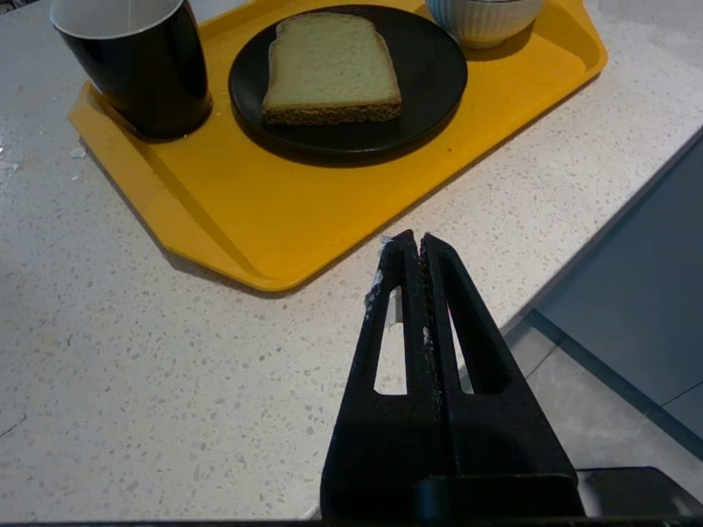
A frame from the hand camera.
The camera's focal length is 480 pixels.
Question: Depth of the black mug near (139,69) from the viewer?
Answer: 33.0 cm

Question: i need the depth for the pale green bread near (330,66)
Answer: 40.1 cm

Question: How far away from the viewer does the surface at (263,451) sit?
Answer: 25.5 cm

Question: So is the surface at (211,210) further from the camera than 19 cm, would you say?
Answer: yep

